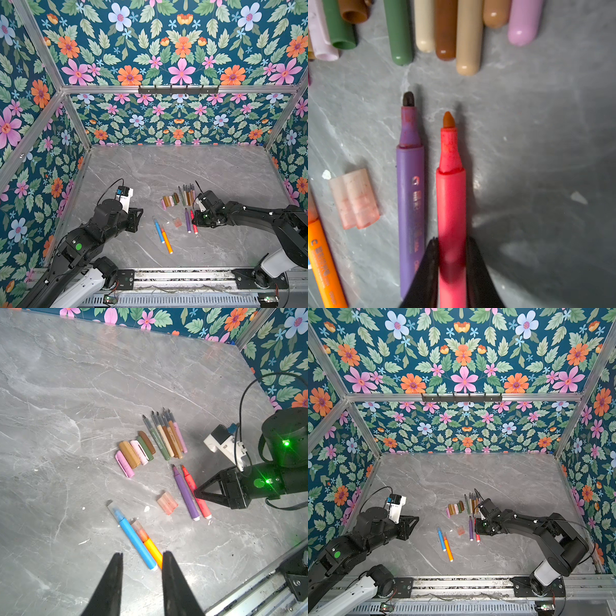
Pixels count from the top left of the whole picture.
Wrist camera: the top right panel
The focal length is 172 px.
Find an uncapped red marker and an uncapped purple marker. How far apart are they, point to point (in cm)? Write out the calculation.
Uncapped red marker: at (450, 191), depth: about 8.1 cm
Uncapped purple marker: at (410, 187), depth: about 9.2 cm
Difference in the image plane: about 2.1 cm
Depth difference = 9.2 - 8.1 = 1.1 cm
Total distance = sqrt(difference in the image plane^2 + depth difference^2) = sqrt(2.1^2 + 1.1^2) = 2.4 cm
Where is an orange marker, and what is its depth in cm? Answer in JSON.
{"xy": [321, 255], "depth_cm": 16.2}
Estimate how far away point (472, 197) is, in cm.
9.1
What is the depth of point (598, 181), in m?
0.07
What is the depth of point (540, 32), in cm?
6.5
